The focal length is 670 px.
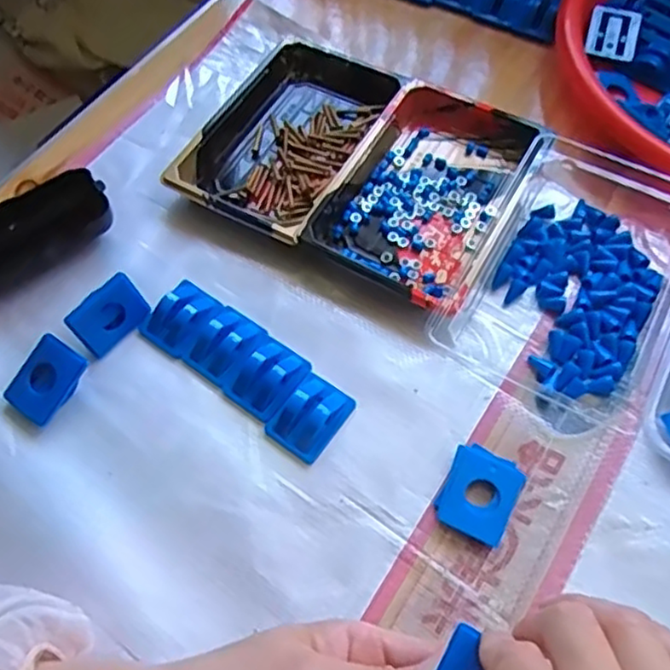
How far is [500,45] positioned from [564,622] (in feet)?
1.459

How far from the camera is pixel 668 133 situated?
450 millimetres

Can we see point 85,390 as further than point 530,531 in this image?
Yes

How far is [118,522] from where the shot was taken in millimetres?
353

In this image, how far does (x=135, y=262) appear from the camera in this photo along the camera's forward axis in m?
0.447

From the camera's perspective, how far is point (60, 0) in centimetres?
109.5

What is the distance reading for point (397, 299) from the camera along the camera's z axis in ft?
1.310

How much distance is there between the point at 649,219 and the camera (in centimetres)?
43.6

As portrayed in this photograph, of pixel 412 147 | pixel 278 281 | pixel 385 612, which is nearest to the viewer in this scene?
pixel 385 612

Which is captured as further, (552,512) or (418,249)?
(418,249)

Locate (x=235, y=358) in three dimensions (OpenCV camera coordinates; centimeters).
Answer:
(-5.8, 1.3, 39.1)

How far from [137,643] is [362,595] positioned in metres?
0.109

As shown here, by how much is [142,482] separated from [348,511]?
11.1cm

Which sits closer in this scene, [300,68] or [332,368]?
[332,368]

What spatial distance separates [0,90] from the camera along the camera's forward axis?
110.5 centimetres

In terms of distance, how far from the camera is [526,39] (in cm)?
51.6

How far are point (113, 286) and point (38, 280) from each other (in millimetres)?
65

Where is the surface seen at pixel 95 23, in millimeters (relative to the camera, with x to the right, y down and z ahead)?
(-389, -505, 1062)

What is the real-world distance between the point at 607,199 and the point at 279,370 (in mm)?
250

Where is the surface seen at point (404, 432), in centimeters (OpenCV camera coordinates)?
(3.8, 5.4, 37.6)

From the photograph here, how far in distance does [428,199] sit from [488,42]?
183 mm

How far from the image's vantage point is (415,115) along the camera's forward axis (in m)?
0.484

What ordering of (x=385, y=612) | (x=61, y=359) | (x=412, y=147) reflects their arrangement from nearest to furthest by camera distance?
(x=385, y=612)
(x=61, y=359)
(x=412, y=147)
